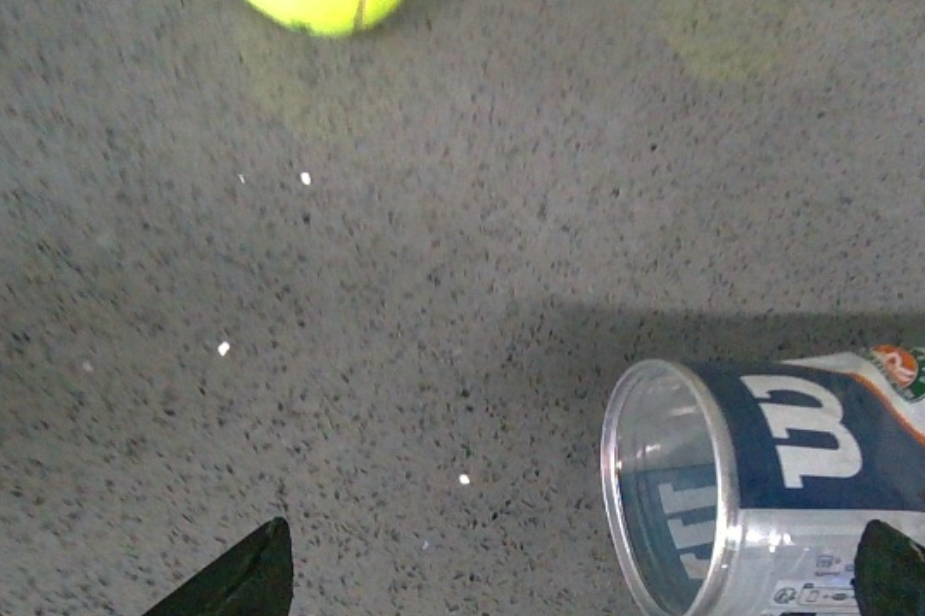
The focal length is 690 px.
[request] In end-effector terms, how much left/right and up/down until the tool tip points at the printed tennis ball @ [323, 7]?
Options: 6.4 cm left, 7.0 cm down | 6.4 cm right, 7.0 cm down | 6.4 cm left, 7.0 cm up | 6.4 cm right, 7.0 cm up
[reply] 6.4 cm left, 7.0 cm up
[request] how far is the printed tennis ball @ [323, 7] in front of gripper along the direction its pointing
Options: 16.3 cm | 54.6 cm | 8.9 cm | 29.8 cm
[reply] 16.3 cm
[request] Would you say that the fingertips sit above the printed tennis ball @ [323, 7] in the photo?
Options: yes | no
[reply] no
